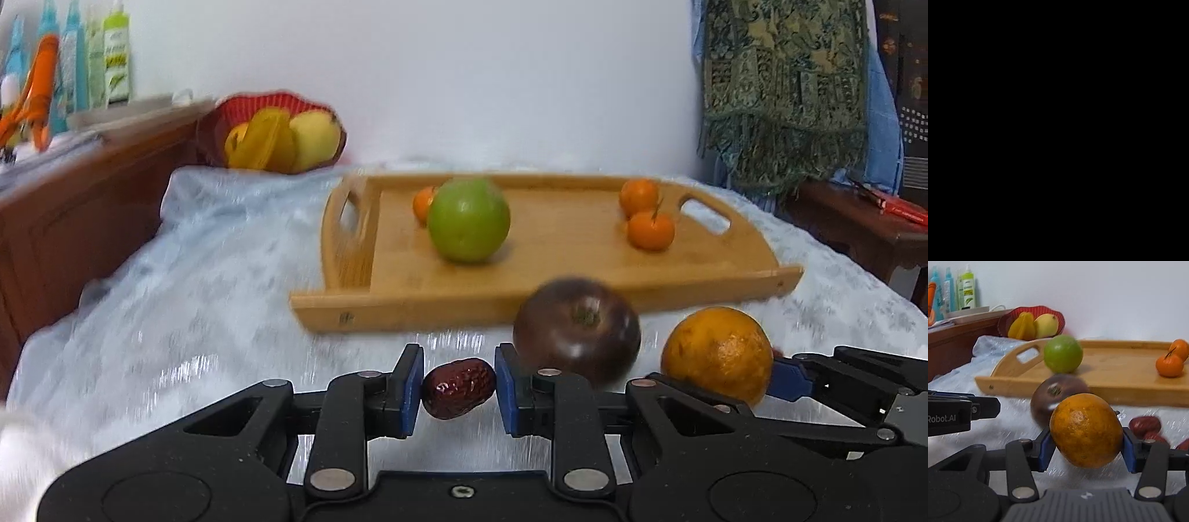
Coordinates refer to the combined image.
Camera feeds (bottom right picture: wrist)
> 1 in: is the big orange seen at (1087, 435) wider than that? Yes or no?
Yes.
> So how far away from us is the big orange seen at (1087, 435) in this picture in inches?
Approximately 4.4 in.
